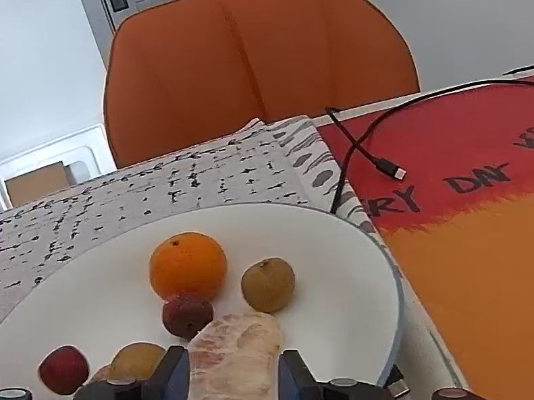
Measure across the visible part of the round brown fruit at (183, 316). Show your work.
Physical span ≈ 2.4 cm
Opposite edges: (168, 330), (204, 298)
Apparent span = √((204 − 168)² + (330 − 298)²) = 48 px
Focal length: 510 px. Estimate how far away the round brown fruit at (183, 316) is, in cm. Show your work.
Depth = focal length × physical span ÷ apparent span = 510 × 2.4 ÷ 48 = 25.5 cm
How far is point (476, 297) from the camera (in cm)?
23.4
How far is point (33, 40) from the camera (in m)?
1.529
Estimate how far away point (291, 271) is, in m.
0.247
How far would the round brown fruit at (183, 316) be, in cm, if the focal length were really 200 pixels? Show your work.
Depth = focal length × physical span ÷ apparent span = 200 × 2.4 ÷ 48 = 10.0 cm
